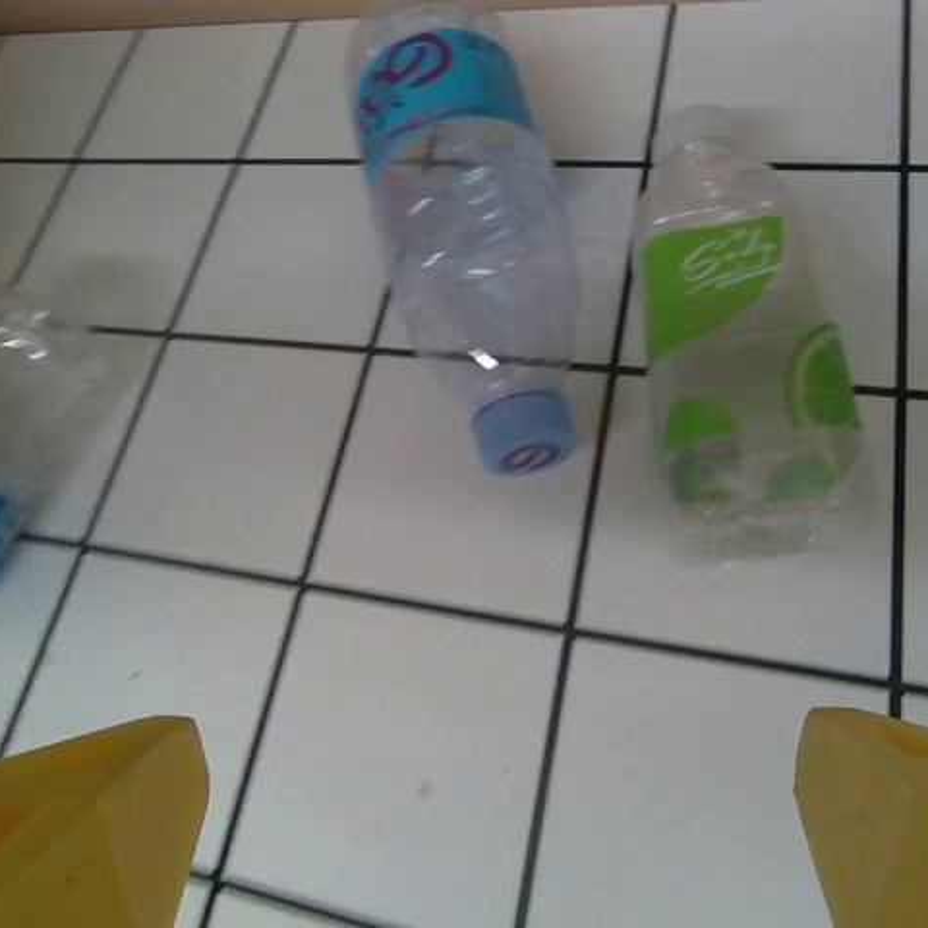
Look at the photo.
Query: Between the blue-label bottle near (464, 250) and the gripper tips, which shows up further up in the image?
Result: the blue-label bottle near (464, 250)
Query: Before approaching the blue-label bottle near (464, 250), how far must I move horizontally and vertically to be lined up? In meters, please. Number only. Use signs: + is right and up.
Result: (-0.009, 0.023)
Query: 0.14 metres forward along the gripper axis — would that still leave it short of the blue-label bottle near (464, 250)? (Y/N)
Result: Y
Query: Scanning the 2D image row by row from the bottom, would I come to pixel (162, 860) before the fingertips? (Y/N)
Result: Y
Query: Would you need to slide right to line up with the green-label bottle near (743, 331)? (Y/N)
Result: Y
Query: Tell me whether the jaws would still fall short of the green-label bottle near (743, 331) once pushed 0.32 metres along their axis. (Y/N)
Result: N
